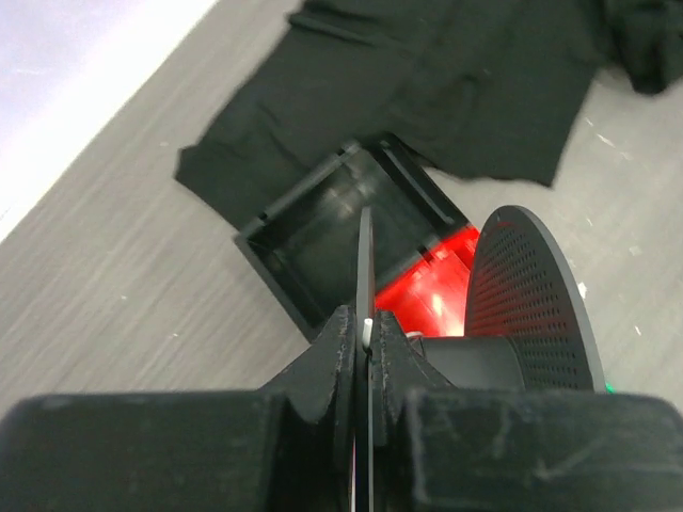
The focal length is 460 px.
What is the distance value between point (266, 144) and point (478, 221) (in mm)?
230

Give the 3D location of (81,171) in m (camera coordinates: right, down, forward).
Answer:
(-0.292, -0.096, 0.536)

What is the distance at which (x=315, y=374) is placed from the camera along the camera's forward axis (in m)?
0.086

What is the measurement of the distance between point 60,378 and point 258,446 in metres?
0.574

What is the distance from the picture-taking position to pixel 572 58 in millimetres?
430

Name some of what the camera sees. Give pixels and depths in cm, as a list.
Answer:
- black bin [313,240]: 48.1 cm

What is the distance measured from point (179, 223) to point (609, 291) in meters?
0.448

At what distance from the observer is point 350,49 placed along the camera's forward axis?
48.4 cm

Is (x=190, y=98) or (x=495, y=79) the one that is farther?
(x=190, y=98)

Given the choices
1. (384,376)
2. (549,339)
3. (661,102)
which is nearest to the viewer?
(384,376)

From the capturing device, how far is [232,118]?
478mm

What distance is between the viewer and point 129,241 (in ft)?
1.693

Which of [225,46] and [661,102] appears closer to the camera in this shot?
[661,102]

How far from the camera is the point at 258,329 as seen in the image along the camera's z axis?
0.482 meters

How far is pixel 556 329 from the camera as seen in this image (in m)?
0.143

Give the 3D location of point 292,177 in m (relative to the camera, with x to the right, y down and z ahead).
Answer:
(-0.049, -0.080, 0.477)

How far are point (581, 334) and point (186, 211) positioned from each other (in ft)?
1.490

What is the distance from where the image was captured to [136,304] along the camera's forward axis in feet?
1.660
